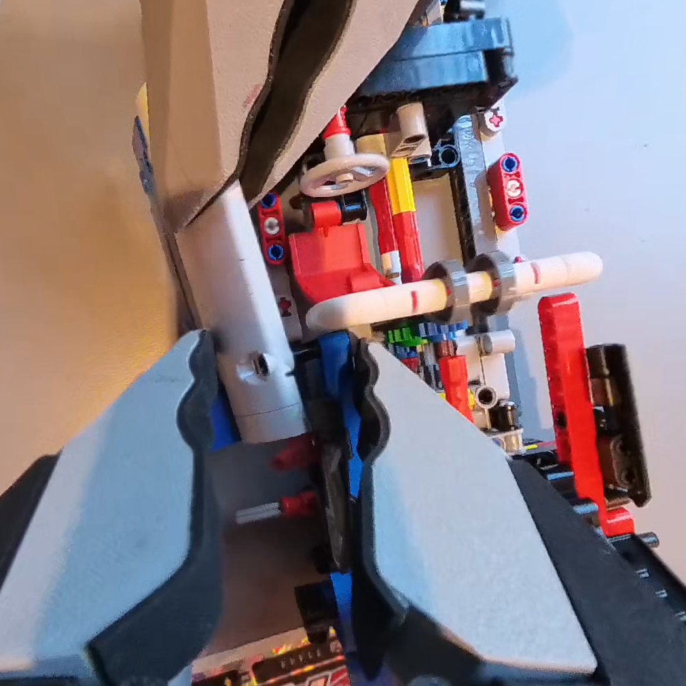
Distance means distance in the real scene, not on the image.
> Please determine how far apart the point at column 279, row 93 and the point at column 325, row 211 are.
1.4 inches.
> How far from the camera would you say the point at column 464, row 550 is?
3.0 inches.
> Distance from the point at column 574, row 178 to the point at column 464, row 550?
7.1 inches.
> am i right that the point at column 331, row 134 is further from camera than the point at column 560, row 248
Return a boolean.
False
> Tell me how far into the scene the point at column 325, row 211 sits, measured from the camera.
6.2 inches.
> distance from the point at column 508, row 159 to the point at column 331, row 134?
2.6 inches.
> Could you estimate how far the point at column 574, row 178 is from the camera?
8.6 inches.
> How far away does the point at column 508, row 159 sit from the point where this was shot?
7.4 inches.
